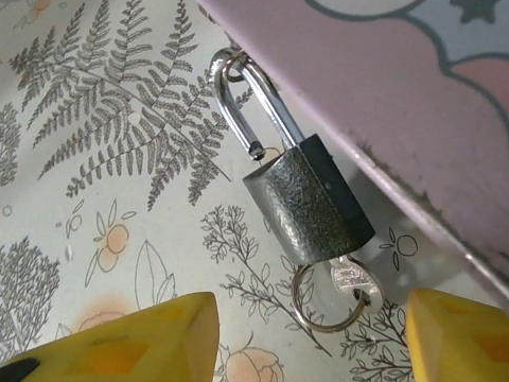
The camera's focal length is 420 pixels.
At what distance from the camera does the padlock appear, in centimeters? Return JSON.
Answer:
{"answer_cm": 9.9}
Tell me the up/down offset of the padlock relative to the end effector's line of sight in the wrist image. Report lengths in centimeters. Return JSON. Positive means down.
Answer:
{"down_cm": -1.8}
